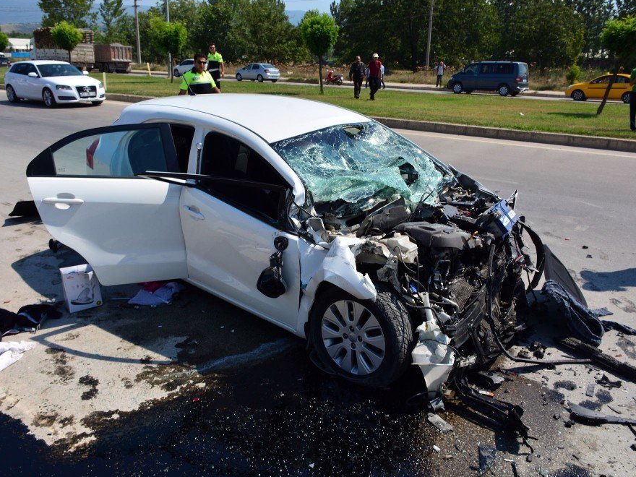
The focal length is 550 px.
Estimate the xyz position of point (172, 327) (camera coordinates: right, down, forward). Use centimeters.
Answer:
(-115, 71, 443)

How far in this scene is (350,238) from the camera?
11.6ft

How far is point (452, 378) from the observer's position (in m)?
3.40

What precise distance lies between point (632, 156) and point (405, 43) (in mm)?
56968

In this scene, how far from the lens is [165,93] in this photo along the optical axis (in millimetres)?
22214

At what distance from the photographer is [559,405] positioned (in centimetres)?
343

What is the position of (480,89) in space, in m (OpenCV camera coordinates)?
(9.04, -8.31, 30.58)

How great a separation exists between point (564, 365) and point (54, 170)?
14.1 ft

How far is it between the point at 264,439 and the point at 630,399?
233 centimetres

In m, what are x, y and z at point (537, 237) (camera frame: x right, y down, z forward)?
(1.81, -0.01, 4.53)

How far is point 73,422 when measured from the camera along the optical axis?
3.35 metres

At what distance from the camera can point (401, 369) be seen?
11.0ft

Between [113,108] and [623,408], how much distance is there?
1901cm

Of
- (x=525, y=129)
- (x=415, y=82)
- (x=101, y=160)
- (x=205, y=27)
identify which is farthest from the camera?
(x=205, y=27)

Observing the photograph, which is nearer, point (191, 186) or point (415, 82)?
point (191, 186)

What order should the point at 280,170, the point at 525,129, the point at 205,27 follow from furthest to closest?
the point at 205,27, the point at 525,129, the point at 280,170

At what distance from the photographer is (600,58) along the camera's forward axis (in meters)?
63.8

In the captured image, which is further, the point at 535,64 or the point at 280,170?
the point at 535,64

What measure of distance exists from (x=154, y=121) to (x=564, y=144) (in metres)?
10.8

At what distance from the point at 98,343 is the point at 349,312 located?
2.00 m

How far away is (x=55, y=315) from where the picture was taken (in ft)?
15.1

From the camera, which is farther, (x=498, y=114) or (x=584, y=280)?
(x=498, y=114)

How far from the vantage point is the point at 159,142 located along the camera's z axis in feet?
15.2
